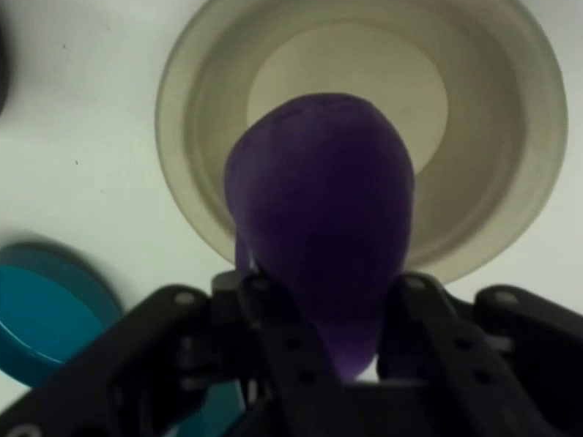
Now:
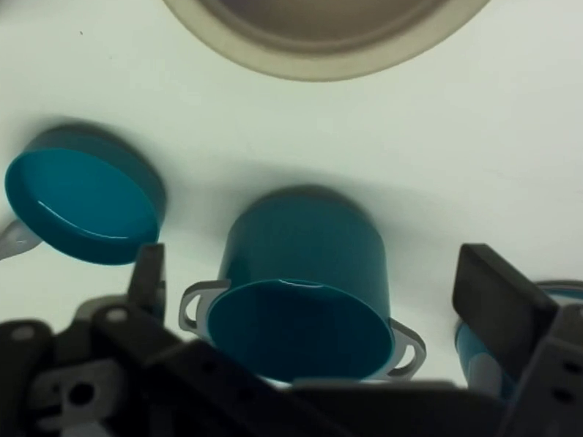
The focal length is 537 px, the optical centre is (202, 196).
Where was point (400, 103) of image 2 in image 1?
hidden
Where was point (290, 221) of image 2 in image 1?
hidden
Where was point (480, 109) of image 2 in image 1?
hidden
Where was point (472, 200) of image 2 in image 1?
hidden
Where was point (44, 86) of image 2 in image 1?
[24, 202]
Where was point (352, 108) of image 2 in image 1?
hidden
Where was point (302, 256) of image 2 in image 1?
hidden
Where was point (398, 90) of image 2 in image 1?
hidden
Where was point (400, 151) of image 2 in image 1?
hidden
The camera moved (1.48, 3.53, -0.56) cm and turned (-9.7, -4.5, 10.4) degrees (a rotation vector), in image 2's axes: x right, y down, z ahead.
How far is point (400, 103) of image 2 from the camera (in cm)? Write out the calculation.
In image 1: hidden, so can't triangulate
Depth ≈ 29.7 cm
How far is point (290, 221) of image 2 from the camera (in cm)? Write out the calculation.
In image 1: hidden, so can't triangulate
Depth ≈ 33.2 cm
